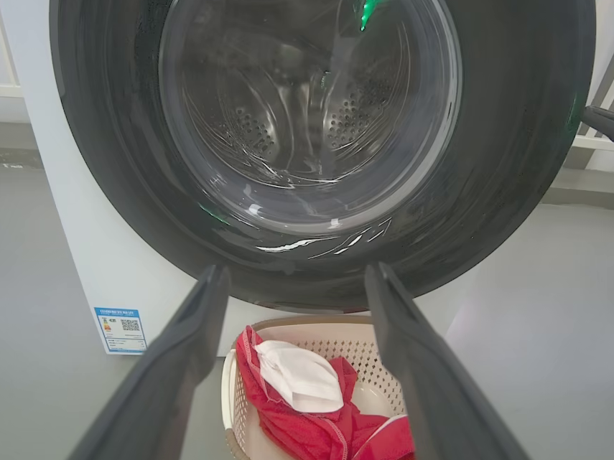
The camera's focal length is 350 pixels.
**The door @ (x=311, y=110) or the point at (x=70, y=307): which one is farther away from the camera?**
the point at (x=70, y=307)

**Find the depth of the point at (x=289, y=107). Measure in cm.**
around 41.9 centimetres

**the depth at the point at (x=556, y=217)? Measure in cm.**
around 123.6 centimetres

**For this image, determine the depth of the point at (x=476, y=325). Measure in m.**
around 0.763 metres

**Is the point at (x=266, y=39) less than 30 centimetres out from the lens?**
no

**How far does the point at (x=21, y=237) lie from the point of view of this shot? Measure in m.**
around 0.857 metres

